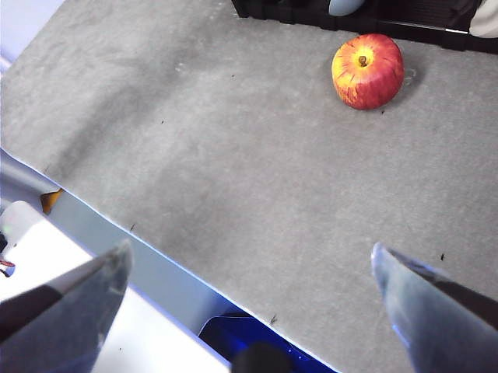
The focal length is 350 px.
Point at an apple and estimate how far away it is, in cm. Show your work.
Location: (367, 64)
Edge pixels: (363, 35), (372, 108)
Span in the image = sqrt((372 - 363)**2 + (108 - 35)**2) = 74 px
Physical span ~ 7.2 cm
Distance from the camera = focal length * physical span / span in the image = 350 * 7.2 / 74 = 34.1 cm
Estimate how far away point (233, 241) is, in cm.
38.7
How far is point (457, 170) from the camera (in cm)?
33.1
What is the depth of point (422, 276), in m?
0.105
